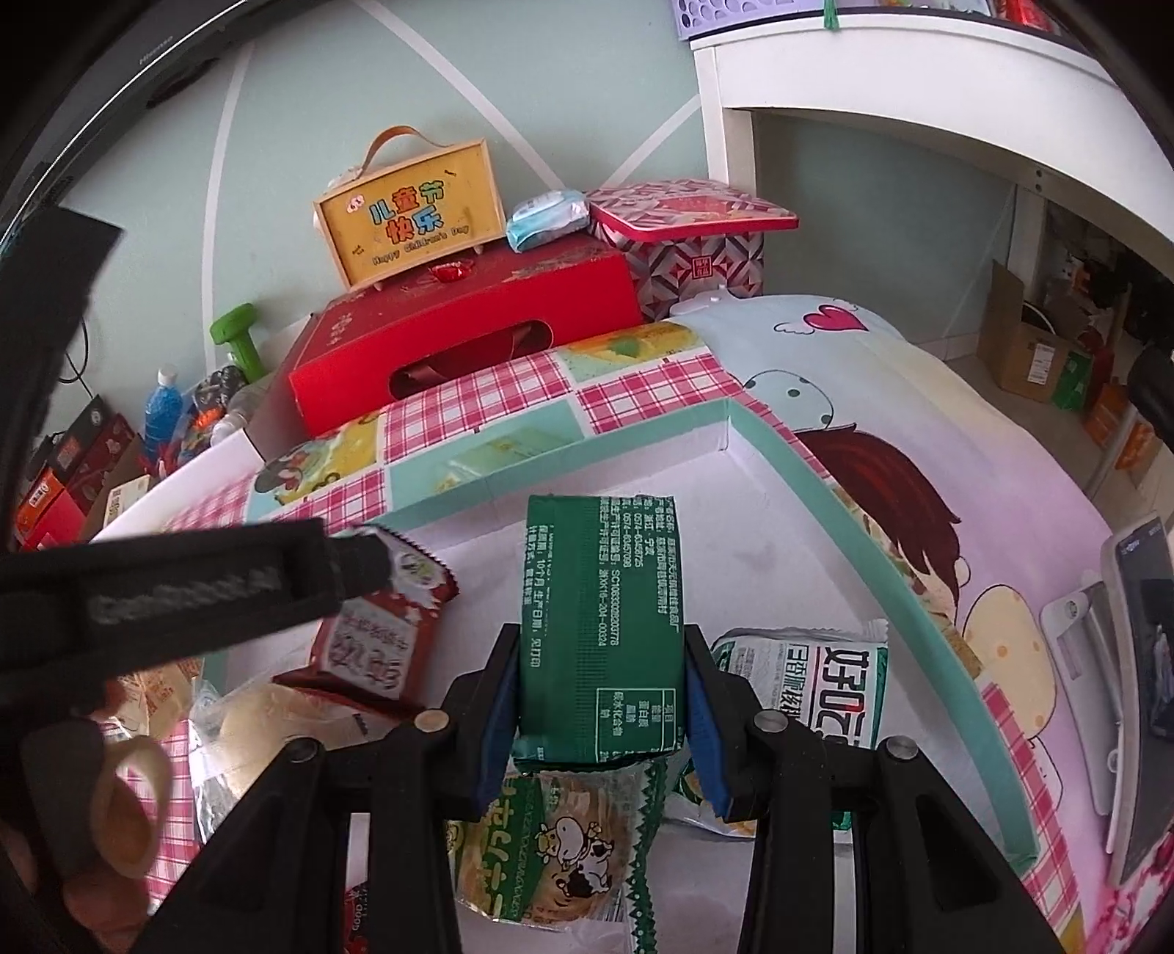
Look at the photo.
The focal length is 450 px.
**Estimate the green snack packet at (601, 584)'s real width, not how big it looks in the image. Report lengths in centimetres.**
Roughly 4cm.

**For this image, determine the depth of the green snack packet at (601, 584). Report lengths in centimetres.**
Maybe 11cm.

**What's the z-distance of the green dumbbell from the camera in centimetres?**
Roughly 41cm.

